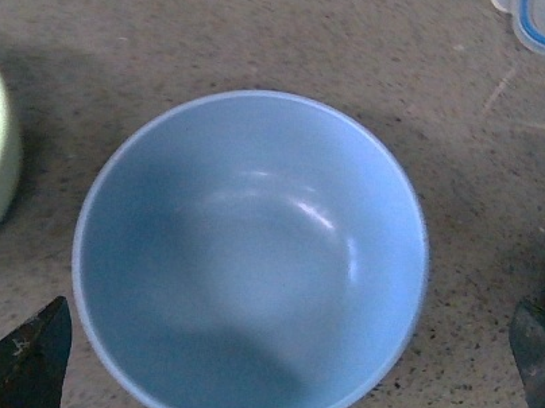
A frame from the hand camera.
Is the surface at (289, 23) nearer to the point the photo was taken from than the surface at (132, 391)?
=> no
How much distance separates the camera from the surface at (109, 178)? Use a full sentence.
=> From the lens, the surface at (109, 178) is about 213 millimeters away.
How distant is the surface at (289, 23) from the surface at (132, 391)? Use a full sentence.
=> The real-world distance between the surface at (132, 391) and the surface at (289, 23) is approximately 216 millimeters.
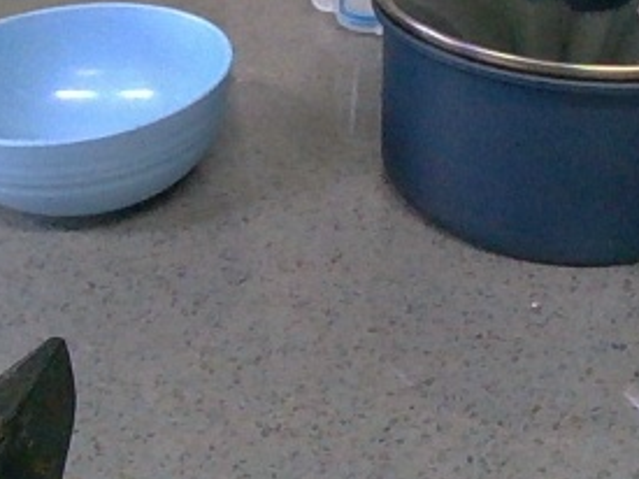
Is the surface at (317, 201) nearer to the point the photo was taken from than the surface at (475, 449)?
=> no
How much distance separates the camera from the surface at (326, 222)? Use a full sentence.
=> From the lens, the surface at (326, 222) is about 396 millimeters away.
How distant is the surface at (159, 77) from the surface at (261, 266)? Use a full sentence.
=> The real-world distance between the surface at (261, 266) and the surface at (159, 77) is approximately 132 millimeters.
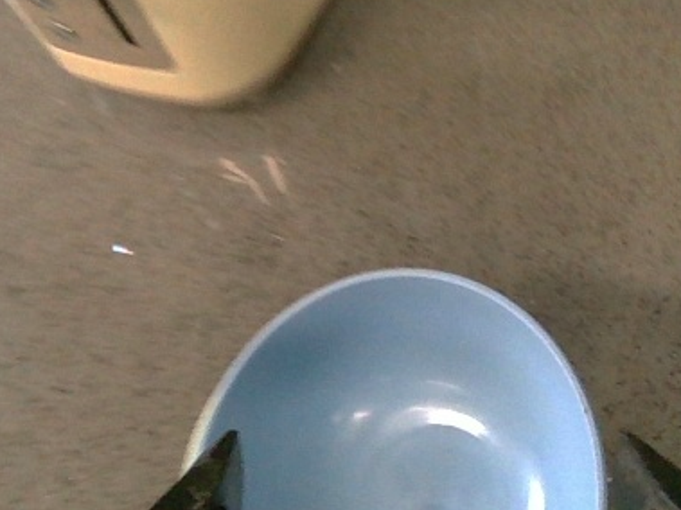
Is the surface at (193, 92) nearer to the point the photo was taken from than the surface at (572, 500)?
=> no
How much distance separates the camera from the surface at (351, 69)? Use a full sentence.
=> From the lens, the surface at (351, 69) is about 372 millimeters away.
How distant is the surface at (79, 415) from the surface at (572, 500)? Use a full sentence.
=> The real-world distance between the surface at (572, 500) and the surface at (79, 415) is approximately 212 millimeters.
